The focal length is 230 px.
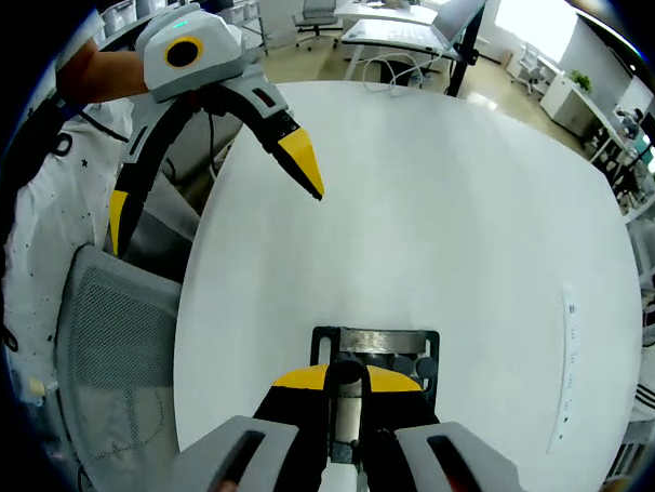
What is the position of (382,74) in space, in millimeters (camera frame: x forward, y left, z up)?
(1445, -414, 1408)

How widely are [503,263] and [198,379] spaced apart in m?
0.427

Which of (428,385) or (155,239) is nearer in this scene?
(428,385)

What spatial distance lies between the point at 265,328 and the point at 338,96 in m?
0.435

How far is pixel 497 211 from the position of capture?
279mm

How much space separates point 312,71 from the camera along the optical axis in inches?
69.33

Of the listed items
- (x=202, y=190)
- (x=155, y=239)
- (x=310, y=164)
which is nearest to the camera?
(x=310, y=164)

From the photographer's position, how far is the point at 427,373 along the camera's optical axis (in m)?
0.152

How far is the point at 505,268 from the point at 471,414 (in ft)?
0.651

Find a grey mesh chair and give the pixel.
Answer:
[114, 351]

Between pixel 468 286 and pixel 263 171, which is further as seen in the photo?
pixel 263 171

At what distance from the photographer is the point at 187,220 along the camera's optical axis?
375 millimetres

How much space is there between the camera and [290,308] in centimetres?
24.5

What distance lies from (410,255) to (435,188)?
0.116 metres

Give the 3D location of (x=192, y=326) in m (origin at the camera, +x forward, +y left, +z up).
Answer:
(0.241, 0.171, -0.098)

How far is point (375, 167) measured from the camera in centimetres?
31.5

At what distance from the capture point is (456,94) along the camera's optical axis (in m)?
0.506

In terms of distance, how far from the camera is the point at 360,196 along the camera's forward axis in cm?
29.6

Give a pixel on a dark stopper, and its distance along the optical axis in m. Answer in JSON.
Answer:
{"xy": [345, 369], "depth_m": 0.111}

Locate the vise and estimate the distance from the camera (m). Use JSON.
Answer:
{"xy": [379, 342], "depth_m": 0.184}
